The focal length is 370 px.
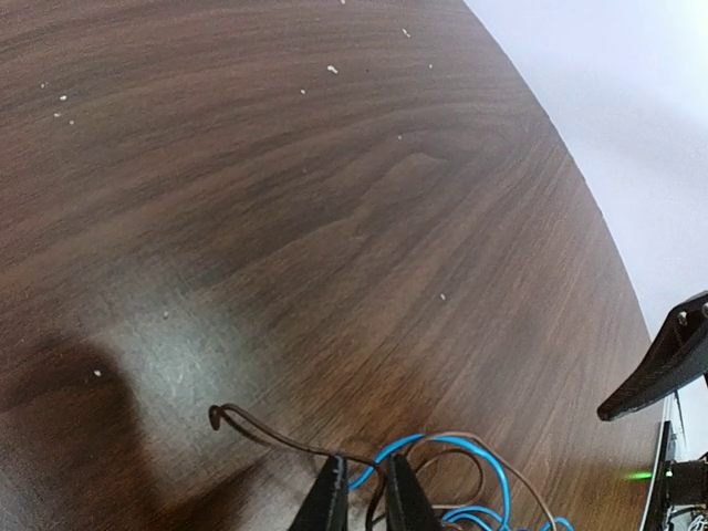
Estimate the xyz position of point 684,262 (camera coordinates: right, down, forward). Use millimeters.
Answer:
(459, -20, 396)

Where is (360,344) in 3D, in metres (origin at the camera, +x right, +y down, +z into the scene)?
(-0.001, 0.026, 0.144)

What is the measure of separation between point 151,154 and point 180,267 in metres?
0.044

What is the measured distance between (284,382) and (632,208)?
513 millimetres

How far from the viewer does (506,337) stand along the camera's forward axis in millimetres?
201

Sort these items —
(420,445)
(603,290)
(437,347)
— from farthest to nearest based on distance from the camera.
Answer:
(603,290) > (437,347) > (420,445)

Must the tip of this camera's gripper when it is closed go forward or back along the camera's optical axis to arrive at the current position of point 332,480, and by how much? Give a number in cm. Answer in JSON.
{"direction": "back", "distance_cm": 1.7}

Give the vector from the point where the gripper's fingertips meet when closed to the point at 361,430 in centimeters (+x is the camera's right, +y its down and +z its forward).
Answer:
(-0.2, 0.5, 3.9)

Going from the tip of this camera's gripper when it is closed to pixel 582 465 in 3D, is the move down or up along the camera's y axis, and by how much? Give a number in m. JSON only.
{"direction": "down", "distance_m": 0.090}

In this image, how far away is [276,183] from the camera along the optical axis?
0.142 meters

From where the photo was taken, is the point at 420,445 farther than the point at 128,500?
Yes

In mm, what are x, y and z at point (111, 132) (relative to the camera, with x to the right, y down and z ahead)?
(-91, -52, 106)

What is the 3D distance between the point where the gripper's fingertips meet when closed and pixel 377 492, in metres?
0.047

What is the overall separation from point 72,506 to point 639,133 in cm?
59.3

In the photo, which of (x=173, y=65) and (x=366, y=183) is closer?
(x=173, y=65)

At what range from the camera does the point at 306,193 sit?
0.491 feet

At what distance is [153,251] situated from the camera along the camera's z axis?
107 millimetres

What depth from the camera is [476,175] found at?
0.767 feet

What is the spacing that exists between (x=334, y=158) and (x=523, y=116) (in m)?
0.271

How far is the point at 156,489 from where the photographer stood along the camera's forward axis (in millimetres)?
86

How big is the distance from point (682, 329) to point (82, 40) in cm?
29.2

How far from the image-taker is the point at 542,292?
243mm

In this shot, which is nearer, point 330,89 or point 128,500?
point 128,500

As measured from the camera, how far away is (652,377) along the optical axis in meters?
0.108

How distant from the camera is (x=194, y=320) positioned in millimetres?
109

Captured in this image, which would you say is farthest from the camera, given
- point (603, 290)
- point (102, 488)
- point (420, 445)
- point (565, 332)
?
point (603, 290)

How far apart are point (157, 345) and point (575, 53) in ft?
1.768
